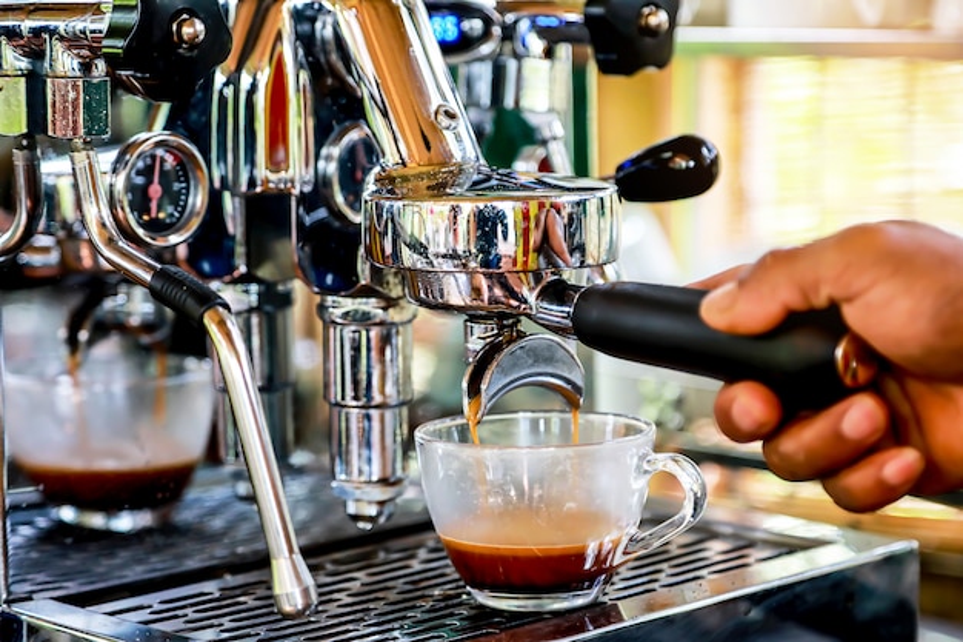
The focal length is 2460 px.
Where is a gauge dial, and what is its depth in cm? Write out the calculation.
Location: (159, 188)
Edges: (156, 133), (163, 247)
Size in the image = sqrt((163 - 156)^2 + (247 - 133)^2) = 114 px
Actual size ≈ 4.5 cm
Distance from the camera = focal length * actual size / size in the image = 2460 * 4.5 / 114 = 97.1 cm
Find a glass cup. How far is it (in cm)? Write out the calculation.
Location: (546, 504)
Edges: (429, 507), (703, 498)
Size in the image = sqrt((703 - 429)^2 + (507 - 498)^2) = 274 px
Actual size ≈ 10.4 cm
Distance from the camera = focal length * actual size / size in the image = 2460 * 10.4 / 274 = 93.4 cm
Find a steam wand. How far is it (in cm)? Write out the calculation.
Location: (231, 365)
Edges: (83, 139), (314, 605)
Size in the image = sqrt((314 - 83)^2 + (605 - 139)^2) = 520 px
Actual size ≈ 18.2 cm
Distance from the camera = focal length * actual size / size in the image = 2460 * 18.2 / 520 = 86.1 cm
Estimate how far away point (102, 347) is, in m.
1.122
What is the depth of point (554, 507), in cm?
92.6
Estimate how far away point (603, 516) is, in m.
0.930
